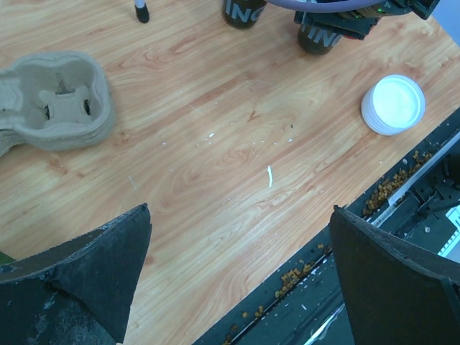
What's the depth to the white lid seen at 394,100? 516 millimeters
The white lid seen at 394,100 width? 105 millimeters
